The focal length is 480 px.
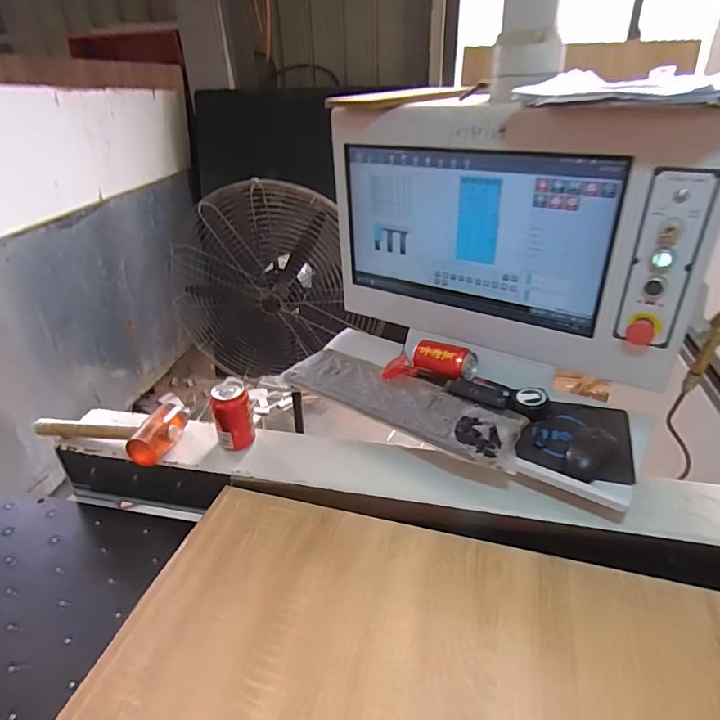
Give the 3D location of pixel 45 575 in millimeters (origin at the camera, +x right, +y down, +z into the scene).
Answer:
(-518, 355, 795)

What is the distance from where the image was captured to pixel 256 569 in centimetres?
69.5

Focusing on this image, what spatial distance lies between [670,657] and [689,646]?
31 millimetres

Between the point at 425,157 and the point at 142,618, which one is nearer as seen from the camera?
the point at 142,618

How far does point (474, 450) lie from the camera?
2.389ft

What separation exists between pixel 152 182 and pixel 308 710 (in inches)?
102.66

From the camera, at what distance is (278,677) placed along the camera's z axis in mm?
558

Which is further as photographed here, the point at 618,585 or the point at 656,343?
the point at 656,343

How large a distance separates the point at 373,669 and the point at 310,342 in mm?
1053

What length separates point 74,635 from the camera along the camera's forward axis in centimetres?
70.0

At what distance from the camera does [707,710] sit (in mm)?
518

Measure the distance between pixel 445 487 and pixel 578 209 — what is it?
481 millimetres

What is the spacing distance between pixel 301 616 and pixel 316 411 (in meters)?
2.01

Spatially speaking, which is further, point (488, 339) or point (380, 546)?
point (488, 339)

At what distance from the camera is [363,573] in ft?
2.20

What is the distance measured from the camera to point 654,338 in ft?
2.38

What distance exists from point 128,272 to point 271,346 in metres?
1.29

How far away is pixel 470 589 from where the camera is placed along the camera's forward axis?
0.65m

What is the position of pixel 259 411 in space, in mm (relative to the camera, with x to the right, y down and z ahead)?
(-554, 283, 2670)

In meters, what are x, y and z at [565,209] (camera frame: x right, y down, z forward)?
(0.313, -0.230, 0.736)

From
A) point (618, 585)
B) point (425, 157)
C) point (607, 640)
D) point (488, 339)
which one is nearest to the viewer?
point (607, 640)

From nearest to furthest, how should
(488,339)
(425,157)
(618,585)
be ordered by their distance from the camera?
1. (618,585)
2. (425,157)
3. (488,339)

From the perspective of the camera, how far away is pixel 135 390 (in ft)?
8.52
